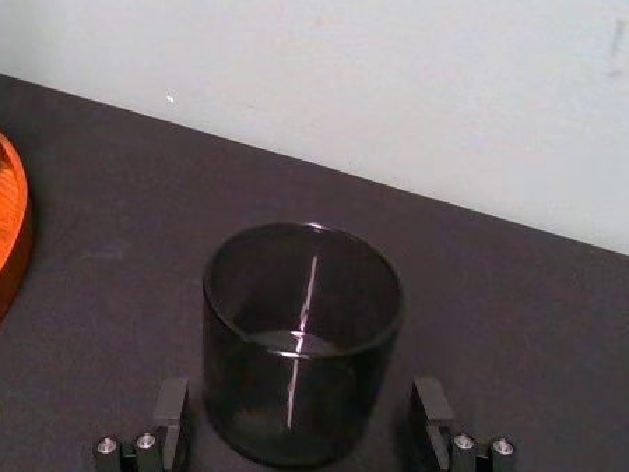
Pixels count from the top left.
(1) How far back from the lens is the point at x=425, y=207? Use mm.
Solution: 342
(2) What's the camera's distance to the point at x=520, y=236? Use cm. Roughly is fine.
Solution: 33
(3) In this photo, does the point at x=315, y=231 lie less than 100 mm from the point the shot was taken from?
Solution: No
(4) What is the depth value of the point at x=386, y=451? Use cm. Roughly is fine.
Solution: 20
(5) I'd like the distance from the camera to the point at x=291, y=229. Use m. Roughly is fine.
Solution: 0.21
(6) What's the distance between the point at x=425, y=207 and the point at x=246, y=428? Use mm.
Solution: 200
